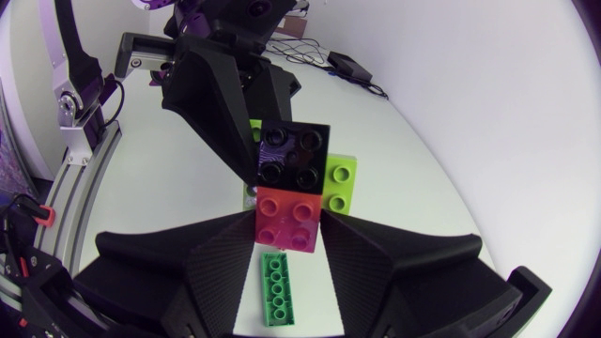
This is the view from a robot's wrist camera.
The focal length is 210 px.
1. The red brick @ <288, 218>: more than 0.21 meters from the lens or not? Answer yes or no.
no
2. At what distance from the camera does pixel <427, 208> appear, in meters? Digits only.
0.419
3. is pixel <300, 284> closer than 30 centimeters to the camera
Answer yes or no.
yes
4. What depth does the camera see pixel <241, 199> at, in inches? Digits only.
12.4
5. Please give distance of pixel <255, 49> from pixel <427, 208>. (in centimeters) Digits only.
48.3
